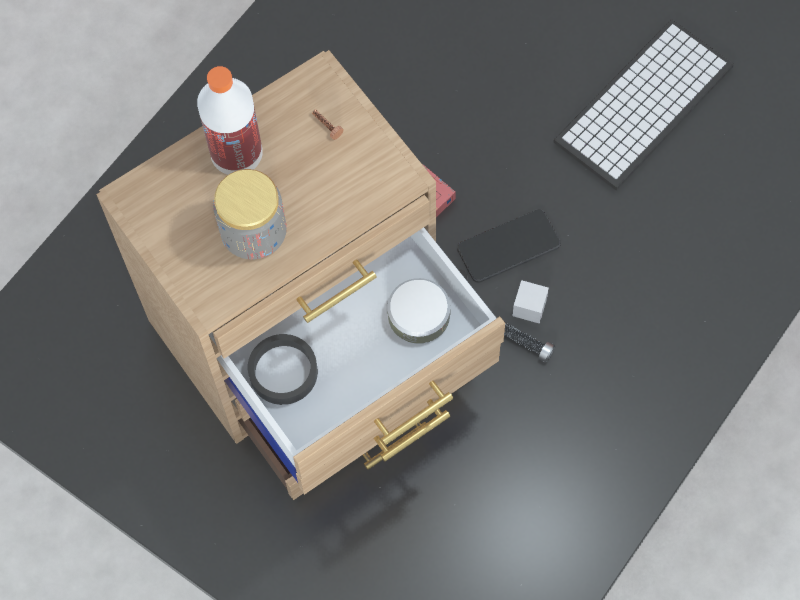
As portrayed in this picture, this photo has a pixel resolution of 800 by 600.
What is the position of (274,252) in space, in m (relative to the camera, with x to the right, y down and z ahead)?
(-0.161, -0.061, 2.145)

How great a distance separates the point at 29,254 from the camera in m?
3.56

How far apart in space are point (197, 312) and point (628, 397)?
73.8 cm

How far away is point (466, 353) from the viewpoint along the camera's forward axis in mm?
2211

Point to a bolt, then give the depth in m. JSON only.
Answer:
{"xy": [334, 130], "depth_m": 2.191}

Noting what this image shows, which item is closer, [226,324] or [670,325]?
[226,324]

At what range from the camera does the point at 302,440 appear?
87.50 inches

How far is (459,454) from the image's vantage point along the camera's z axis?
8.181 ft

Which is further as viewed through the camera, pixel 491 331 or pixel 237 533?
pixel 237 533

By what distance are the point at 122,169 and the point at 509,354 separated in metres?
0.69

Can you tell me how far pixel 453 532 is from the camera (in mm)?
2448

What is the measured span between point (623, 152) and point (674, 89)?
5.74 inches

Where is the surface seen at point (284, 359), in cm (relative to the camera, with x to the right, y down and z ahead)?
(-15.6, 8.1, 226.7)

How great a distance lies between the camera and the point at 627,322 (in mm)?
2571

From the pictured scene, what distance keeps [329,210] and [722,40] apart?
3.004 ft

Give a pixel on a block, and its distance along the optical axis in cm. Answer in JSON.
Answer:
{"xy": [530, 301], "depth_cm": 254.0}

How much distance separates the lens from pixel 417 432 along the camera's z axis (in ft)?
7.46

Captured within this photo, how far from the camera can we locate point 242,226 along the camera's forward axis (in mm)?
2053

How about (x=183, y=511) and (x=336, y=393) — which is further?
(x=183, y=511)
